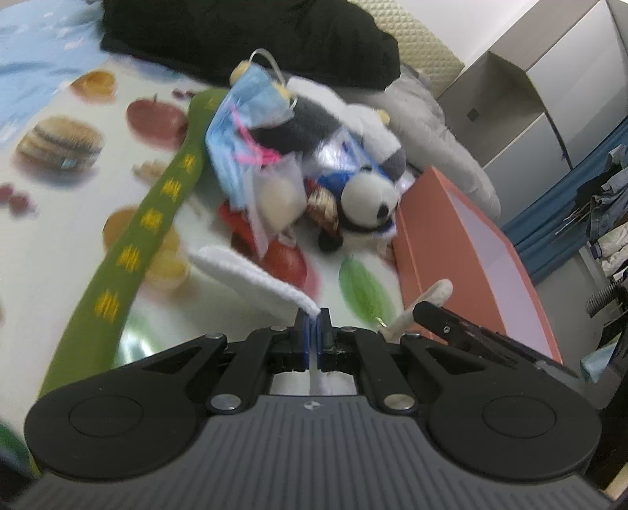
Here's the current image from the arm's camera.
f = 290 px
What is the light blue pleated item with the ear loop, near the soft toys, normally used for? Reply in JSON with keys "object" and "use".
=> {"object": "disposable face mask", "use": "covering the nose and mouth to filter germs and dust"}
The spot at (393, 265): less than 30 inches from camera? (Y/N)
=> Y.
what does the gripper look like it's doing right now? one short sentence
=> It seems to be holding a piece of white fabric or cord in its jaws, probably to pick it up or move it.
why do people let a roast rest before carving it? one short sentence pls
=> Resting lets the meat hold on to more of its juices, so less runs out when it's cut.
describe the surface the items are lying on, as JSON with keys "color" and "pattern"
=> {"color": "white", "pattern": "printed pictures of food, including a burger and fruit"}
